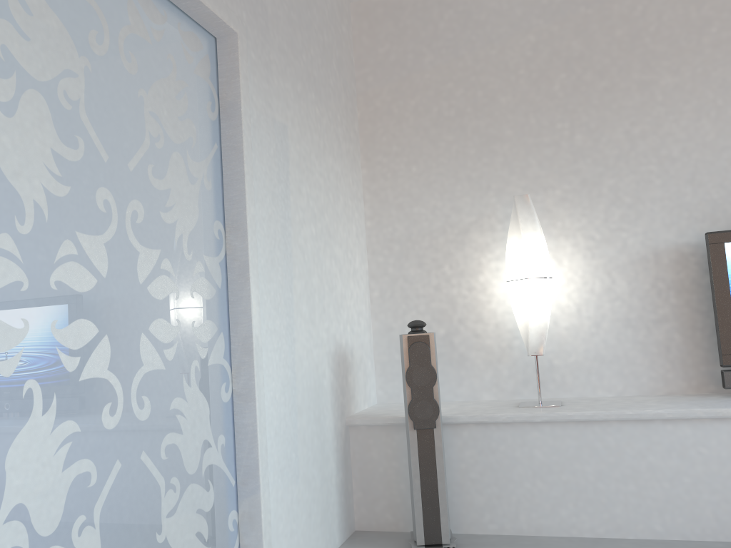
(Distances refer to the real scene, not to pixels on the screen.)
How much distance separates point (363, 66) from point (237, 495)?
3.08m

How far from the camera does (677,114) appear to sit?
152 inches

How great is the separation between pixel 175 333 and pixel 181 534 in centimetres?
71

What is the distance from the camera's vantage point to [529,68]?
13.6ft

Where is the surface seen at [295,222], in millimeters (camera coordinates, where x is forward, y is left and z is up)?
(3223, 358, 264)

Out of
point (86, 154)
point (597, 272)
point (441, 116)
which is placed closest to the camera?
point (86, 154)

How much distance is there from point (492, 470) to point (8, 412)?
8.40 ft

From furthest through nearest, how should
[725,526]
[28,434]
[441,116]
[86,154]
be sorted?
1. [441,116]
2. [725,526]
3. [86,154]
4. [28,434]

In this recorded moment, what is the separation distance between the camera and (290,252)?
10.3 feet

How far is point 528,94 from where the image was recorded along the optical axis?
4.13 metres

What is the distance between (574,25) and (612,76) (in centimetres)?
43

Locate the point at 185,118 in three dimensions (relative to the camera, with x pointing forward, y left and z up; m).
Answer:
(2.49, 0.71, 0.61)

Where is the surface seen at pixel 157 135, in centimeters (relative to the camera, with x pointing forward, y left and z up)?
(231, 76, 51)

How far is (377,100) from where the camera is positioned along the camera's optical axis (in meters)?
4.44

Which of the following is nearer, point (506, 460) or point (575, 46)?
point (506, 460)

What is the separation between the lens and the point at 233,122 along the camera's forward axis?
2738mm

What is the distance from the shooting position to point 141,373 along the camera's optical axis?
2100mm

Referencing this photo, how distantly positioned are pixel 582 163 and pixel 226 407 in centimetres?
270

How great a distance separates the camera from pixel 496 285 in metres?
4.11

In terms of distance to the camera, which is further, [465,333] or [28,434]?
[465,333]

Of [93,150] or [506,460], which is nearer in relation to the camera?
[93,150]

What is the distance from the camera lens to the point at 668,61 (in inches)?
153

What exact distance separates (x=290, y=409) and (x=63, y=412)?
4.36ft
